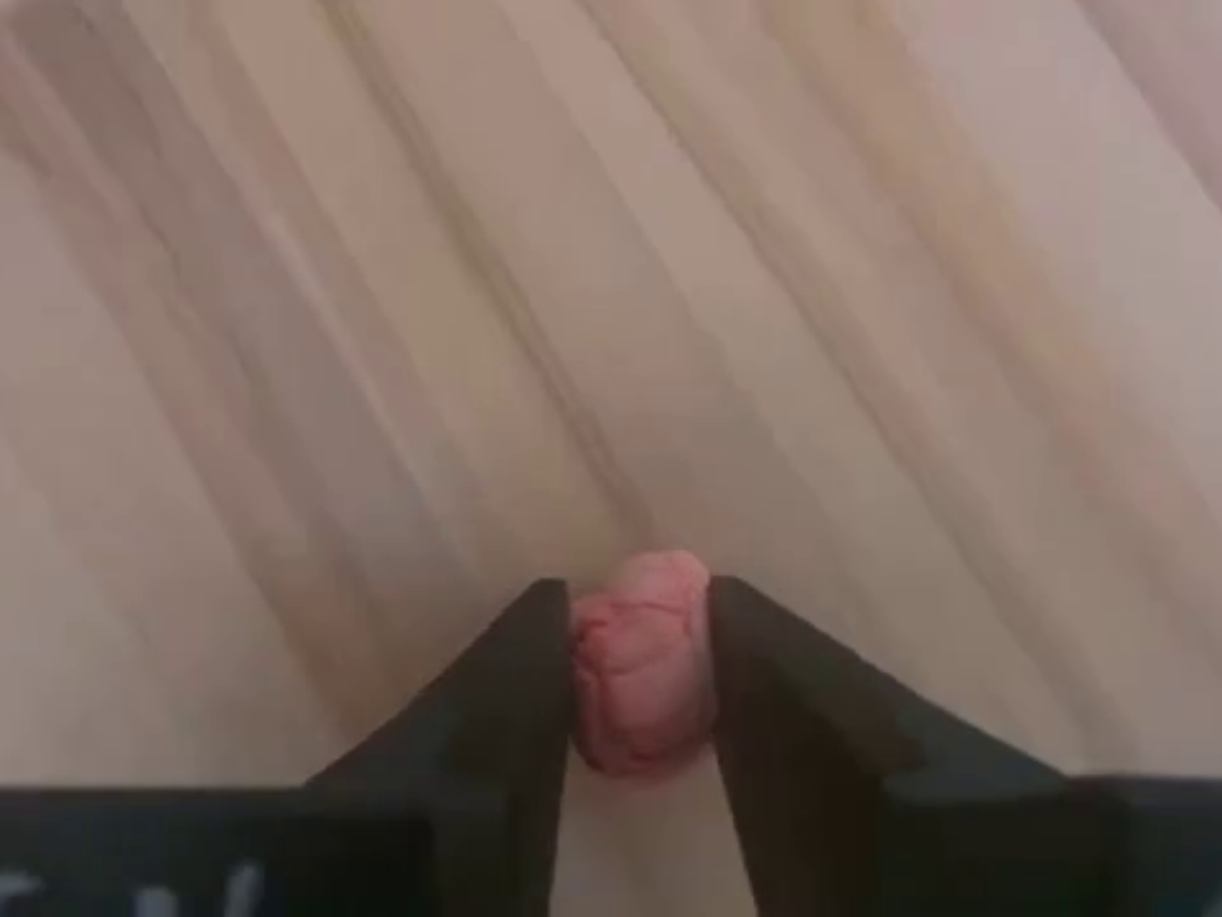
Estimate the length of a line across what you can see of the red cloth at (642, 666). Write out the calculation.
Actual span ≈ 2.8 cm
Edge pixels: (638, 557), (647, 779)
Span in pixels = √((647 - 638)² + (779 - 557)²) = 222 px
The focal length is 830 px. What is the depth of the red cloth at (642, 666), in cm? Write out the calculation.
Distance = focal length × actual span / span in pixels = 830 × 2.8 / 222 = 10.5 cm
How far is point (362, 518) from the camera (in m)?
0.117
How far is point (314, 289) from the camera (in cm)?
11.9
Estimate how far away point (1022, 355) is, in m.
0.115
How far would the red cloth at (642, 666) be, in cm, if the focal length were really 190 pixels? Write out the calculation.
Distance = focal length × actual span / span in pixels = 190 × 2.8 / 222 = 2.4 cm
